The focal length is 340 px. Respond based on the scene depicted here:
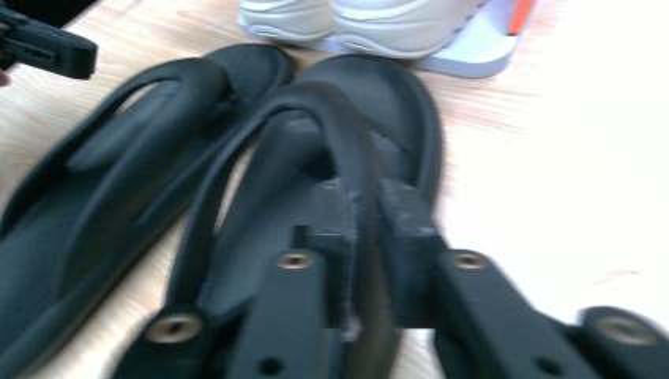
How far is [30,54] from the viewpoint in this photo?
0.736 feet

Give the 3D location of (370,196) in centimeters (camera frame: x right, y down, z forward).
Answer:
(1.0, 0.2, 9.8)

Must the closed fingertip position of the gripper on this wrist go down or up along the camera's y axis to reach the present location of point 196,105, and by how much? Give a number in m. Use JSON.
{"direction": "up", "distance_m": 0.057}

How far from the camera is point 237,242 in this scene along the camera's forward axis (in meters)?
0.19

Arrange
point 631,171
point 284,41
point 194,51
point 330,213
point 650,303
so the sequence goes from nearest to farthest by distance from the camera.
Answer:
point 330,213
point 650,303
point 631,171
point 284,41
point 194,51

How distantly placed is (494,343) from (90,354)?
0.22m

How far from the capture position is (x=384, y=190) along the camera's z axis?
0.10 metres

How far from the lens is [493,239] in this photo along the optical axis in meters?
0.17

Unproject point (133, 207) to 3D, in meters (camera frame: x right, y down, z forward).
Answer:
(-0.114, 0.011, 0.194)

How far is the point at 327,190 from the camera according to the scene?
9.6cm

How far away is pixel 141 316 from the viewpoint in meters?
0.20

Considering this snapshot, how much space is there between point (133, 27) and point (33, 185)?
0.807 feet

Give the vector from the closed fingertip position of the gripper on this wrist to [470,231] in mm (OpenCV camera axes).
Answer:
(61, 15, 62)

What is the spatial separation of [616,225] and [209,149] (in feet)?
0.74

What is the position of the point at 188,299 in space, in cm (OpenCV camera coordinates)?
(-7.5, 5.7, 17.7)

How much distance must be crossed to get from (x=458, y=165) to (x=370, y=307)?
0.13m

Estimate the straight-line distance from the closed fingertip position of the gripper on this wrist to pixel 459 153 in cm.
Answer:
11.2

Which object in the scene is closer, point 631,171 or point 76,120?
point 631,171

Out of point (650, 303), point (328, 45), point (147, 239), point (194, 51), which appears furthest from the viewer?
point (194, 51)

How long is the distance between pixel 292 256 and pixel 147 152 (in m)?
0.16

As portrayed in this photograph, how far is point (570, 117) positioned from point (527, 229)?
77 mm

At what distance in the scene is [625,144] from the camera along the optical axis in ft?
0.59

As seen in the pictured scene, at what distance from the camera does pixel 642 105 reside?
0.19 metres

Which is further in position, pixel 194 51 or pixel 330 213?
pixel 194 51

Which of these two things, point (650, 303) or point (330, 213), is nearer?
point (330, 213)

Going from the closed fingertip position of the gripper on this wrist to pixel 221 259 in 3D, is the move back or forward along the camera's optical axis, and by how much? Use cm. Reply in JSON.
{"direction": "forward", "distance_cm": 7.4}

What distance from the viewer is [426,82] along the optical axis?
235 millimetres
